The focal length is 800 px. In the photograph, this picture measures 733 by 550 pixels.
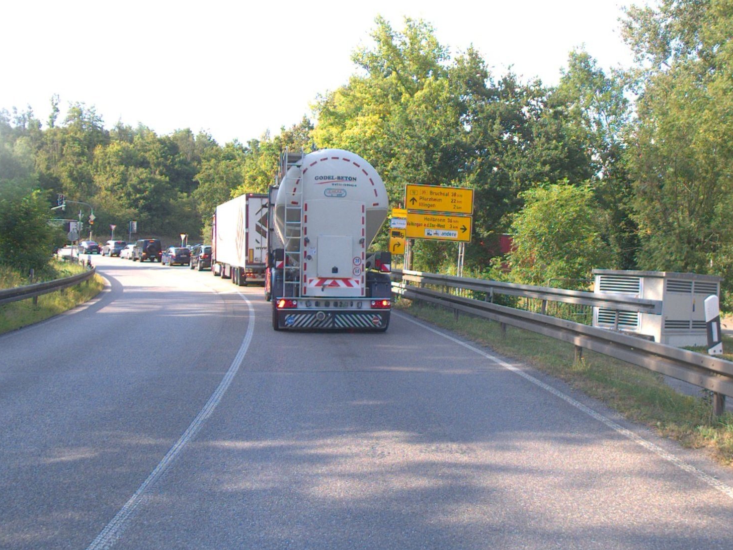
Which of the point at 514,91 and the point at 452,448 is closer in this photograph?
the point at 452,448

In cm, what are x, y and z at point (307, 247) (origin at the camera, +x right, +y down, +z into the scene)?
(-124, -55, 1685)

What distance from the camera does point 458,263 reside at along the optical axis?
122 ft

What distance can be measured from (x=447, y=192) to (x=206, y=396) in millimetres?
23402

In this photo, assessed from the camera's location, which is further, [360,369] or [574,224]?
[574,224]

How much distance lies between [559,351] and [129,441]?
987cm

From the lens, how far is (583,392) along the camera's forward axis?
31.5ft

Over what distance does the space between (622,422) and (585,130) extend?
42.3m

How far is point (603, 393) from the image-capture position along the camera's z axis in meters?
9.28

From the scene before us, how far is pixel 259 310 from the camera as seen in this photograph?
2299 cm

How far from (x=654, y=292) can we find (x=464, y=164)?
18609mm

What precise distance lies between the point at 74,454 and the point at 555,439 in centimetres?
401

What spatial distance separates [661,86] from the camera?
1799 inches

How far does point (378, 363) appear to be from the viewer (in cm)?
1216

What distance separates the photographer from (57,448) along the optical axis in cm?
671

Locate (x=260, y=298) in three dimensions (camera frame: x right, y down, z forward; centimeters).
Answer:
(-388, 80, 2964)

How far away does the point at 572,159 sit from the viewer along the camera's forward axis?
4163cm

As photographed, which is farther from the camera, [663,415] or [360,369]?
[360,369]

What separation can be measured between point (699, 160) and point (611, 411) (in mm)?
15051

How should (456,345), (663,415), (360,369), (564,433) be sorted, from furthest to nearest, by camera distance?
1. (456,345)
2. (360,369)
3. (663,415)
4. (564,433)

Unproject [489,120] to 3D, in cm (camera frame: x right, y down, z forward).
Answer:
(614, -733, 3959)

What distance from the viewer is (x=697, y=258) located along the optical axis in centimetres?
2215

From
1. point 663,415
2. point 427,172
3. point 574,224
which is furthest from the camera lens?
point 427,172
